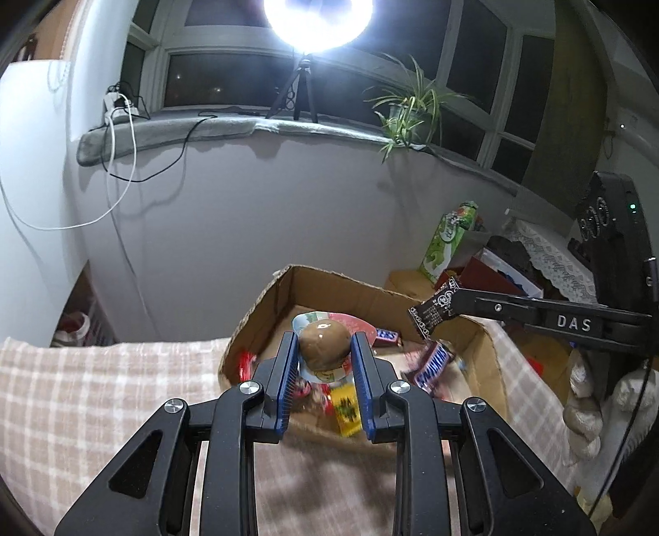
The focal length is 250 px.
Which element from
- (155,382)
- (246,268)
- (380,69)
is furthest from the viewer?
(380,69)

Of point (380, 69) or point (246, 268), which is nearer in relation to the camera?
point (246, 268)

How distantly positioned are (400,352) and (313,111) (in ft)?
1.785

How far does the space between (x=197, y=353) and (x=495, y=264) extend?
3.041ft

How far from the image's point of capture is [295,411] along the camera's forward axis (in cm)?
20.3

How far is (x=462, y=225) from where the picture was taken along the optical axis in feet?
2.450

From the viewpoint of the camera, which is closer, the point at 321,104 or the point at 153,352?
the point at 153,352

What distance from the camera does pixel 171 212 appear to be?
0.497 metres

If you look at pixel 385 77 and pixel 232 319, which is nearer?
pixel 232 319

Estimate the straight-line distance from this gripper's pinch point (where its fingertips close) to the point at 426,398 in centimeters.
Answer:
6.9

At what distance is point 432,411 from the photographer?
0.064 meters

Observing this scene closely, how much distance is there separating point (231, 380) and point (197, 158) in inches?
18.53

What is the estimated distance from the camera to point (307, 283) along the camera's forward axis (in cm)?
29.7

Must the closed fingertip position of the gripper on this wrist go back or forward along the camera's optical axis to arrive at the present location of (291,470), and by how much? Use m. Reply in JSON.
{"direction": "forward", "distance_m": 0.035}

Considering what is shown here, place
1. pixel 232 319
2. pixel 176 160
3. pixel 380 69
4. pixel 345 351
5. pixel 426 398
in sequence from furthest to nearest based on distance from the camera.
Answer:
pixel 380 69 > pixel 232 319 > pixel 176 160 > pixel 345 351 > pixel 426 398

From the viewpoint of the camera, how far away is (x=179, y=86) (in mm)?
810

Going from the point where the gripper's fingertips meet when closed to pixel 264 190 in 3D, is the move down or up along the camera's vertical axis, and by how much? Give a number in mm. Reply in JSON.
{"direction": "up", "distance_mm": 229}

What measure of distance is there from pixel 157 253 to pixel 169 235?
0.212 ft

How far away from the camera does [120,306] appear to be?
0.573 m

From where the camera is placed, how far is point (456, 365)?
9.51 inches

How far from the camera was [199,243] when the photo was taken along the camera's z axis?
57.0 cm

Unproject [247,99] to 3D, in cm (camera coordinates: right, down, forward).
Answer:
(-38.1, -86.3, 99.0)

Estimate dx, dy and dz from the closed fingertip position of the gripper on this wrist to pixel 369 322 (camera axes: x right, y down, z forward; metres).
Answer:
(0.055, 0.024, 0.174)

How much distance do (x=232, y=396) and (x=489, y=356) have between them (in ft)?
0.917

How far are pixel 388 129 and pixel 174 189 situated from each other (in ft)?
1.651

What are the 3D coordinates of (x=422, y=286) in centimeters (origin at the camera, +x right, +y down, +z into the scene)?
(34.8, 4.4, 85.9)

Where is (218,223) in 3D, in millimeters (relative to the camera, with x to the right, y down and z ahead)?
(-255, -122, 559)
